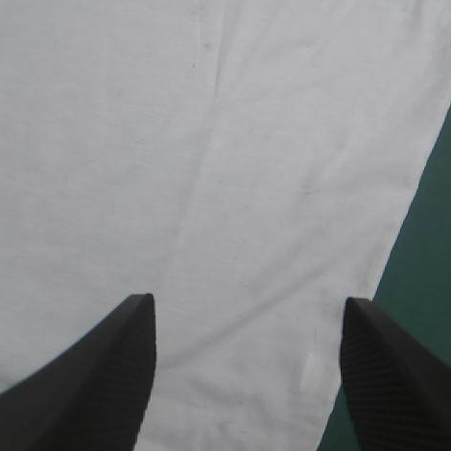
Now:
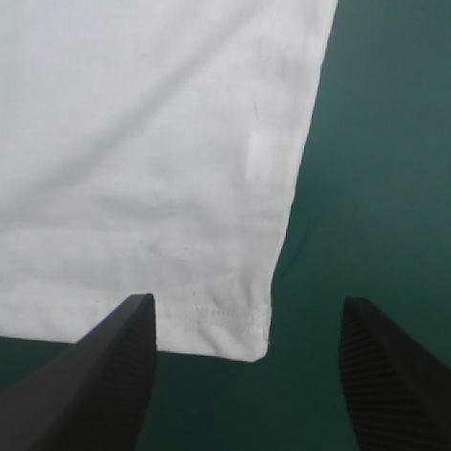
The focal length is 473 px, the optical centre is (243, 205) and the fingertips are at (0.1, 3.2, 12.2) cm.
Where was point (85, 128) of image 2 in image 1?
[196, 329]
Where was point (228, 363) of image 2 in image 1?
out of view
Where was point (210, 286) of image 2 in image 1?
out of view
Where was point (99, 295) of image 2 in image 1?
out of view
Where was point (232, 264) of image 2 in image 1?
out of view
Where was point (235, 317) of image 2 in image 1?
out of view
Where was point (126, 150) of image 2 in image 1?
[219, 349]
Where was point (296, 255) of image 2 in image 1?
[331, 450]
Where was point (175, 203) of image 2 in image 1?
[244, 395]
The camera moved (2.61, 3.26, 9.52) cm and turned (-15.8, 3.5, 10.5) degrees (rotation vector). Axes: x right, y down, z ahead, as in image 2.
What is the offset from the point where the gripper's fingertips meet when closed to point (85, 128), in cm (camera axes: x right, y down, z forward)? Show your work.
In image 1: (196, 329)
Lens distortion: small
With the camera's turn undone = (196, 329) rotated by (15.8, -3.5, -10.5) degrees = (180, 206)
Parallax in x = 180 - 85 = 95 px
Pixels from centre = 180 - 243 = -63 px
Depth = (focal length × move right - pixels from centre × move ahead) / parallax = (473 × 2.61 - (-63) × 9.52) / 95 = (1234.53 - (-599.76)) / 95 = 1834.29 / 95 = 19.3 cm
Right of the camera = (x - centre x) × depth / focal length = (85 - 243) × 19.3 / 473 = -6.4 cm
Down from the camera = (y - centre y) × depth / focal length = (128 - 205) × 19.3 / 473 = -3.1 cm
Offset = (right, down, depth) - fingertips = (-6.4, -3.1, 19.3) - (0.1, 3.2, 12.2) = (-6.5, -6.3, 7.1) cm
Between the fingers? no
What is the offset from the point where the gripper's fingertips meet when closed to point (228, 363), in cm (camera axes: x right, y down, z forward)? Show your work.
In image 1: out of view, so can't triangulate
Depth by eye ≈ 22.2 cm
Right of the camera = (x - centre x) × depth / focal length = (228 - 243) × 22.2 / 473 = -0.7 cm
Down from the camera = (y - centre y) × depth / focal length = (363 - 205) × 22.2 / 473 = 7.4 cm
Offset = (right, down, depth) - fingertips = (-0.7, 7.4, 22.2) - (0.1, 3.2, 12.2) = (-0.8, 4.2, 10.0) cm
Between the fingers? no
